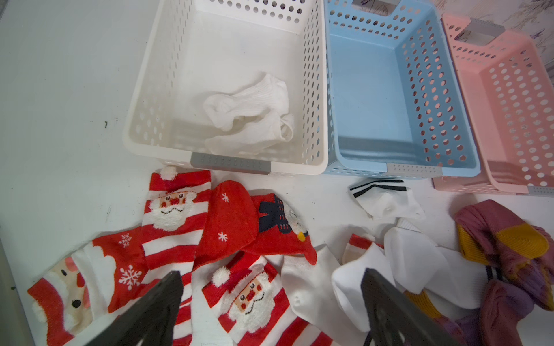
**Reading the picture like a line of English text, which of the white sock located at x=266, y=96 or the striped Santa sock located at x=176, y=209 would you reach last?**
the white sock

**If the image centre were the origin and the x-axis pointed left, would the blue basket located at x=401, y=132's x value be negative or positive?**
negative

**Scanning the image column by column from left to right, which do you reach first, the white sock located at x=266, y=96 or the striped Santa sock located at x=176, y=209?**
the striped Santa sock

